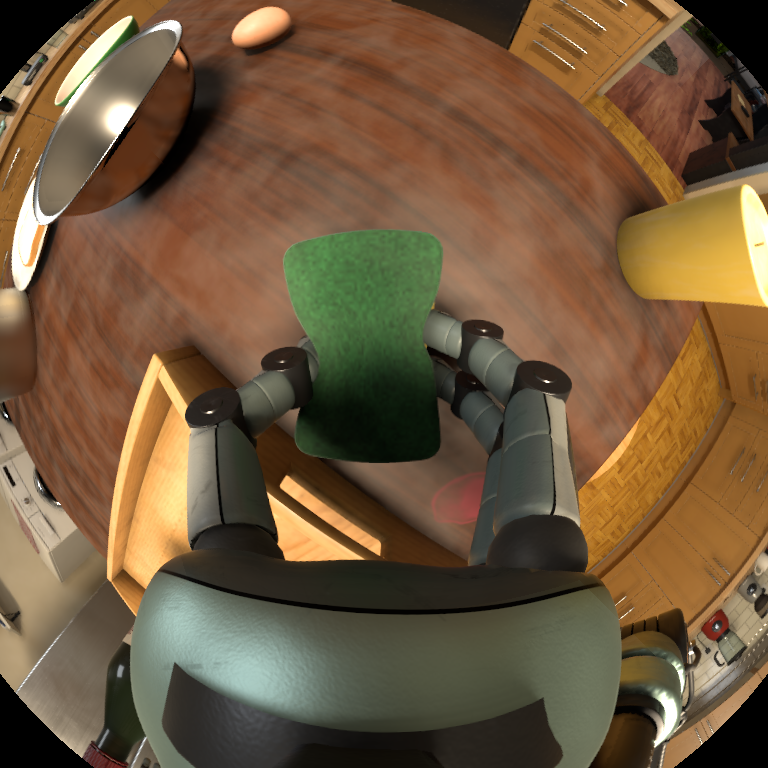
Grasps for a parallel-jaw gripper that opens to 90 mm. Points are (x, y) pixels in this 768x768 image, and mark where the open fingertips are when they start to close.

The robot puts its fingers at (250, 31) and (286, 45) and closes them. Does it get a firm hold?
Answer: Yes

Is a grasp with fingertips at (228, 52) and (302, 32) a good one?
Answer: Yes

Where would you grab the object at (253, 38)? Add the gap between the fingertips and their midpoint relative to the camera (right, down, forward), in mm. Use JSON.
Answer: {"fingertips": [[239, 58], [296, 20]], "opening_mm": 65, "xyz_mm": [-101, -303, 103]}

